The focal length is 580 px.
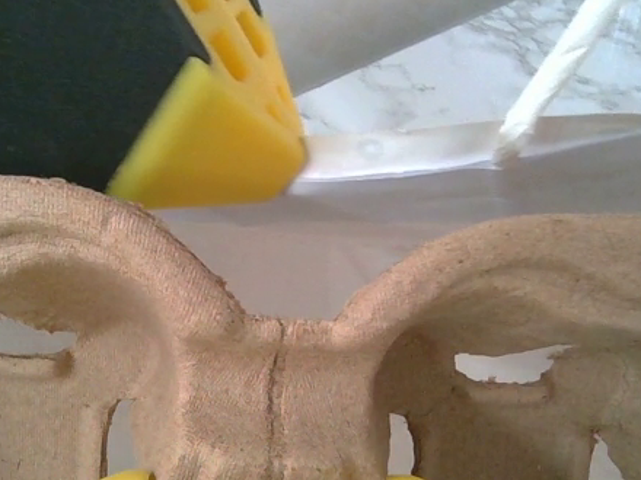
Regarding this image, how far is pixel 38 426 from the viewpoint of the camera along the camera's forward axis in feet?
0.32

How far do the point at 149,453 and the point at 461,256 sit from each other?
57mm

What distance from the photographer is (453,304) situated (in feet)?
0.30

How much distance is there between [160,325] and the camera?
8.6 cm

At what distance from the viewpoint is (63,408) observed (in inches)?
3.83

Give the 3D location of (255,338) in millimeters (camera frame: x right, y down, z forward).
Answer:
(-10, 15, 84)

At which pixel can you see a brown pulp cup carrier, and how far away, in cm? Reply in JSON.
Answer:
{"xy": [264, 365], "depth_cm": 8.5}

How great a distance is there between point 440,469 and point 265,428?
0.04 meters

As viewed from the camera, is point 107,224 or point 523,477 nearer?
point 107,224

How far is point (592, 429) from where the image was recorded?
0.11 meters

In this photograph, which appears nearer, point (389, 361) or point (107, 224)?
point (107, 224)

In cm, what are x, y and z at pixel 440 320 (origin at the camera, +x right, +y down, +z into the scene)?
(2.0, 1.4, 9.9)

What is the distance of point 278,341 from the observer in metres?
0.09

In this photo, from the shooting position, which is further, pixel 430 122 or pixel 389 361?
pixel 430 122

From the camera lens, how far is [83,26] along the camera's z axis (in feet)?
0.30

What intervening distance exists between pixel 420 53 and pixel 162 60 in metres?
0.57

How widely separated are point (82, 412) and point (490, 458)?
74 millimetres

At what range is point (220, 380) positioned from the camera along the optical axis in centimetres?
8.4
